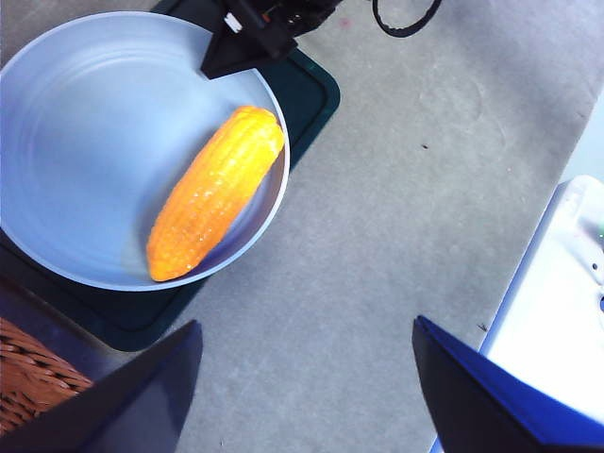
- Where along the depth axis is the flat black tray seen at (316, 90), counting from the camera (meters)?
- Approximately 0.374 m.
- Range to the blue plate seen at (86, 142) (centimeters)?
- It's 31.6 cm away.
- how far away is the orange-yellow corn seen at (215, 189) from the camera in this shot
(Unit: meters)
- Maybe 0.283 m.
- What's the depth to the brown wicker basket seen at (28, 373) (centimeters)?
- Its depth is about 23.9 cm.
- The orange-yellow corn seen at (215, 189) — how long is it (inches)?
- It comes to about 5.6 in.
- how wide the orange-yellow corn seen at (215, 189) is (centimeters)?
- roughly 4.5 cm
